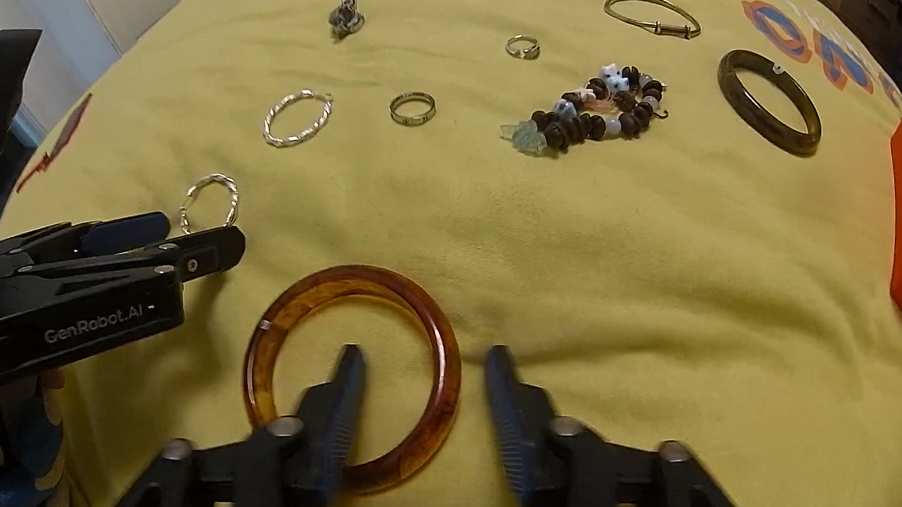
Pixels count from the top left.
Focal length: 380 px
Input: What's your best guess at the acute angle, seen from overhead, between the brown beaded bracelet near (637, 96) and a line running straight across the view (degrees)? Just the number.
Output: 32
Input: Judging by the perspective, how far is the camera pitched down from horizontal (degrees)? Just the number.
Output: 61
